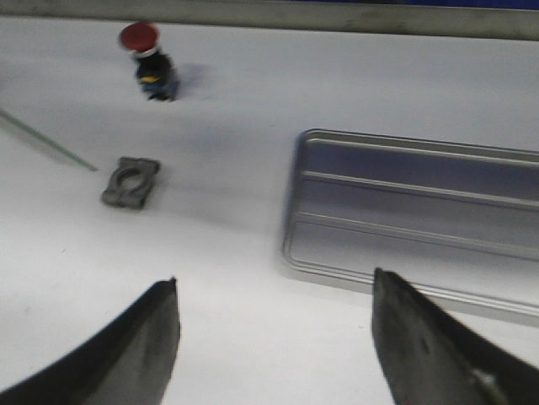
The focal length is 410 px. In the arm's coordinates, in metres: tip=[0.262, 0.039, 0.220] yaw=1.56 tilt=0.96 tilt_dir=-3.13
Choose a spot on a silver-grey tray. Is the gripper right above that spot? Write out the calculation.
Silver-grey tray: pixel (444, 214)
Spot straight below the gripper: below the image
Offset right in the image: about 0.135 m
Offset up in the image: about 0.144 m
Image right, in the arm's axes = (cos(yaw), sin(yaw)) = (cos(1.56), sin(1.56)) = (0.011, 1.000)
Image up, in the arm's axes = (-sin(yaw), cos(yaw)) = (-1.000, 0.011)
Move = offset right * image right + offset up * image up = 0.135 * (0.011, 1.000) + 0.144 * (-1.000, 0.011) = (-0.143, 0.137) m
New position = tip + move = (0.262, 0.039) + (-0.143, 0.137) = (0.119, 0.176) m
Length of the move = sqrt((-0.143)^2 + 0.137^2) = 0.198 m
Lined up (within 0.02 m)? 0.198 >= 0.02, so no
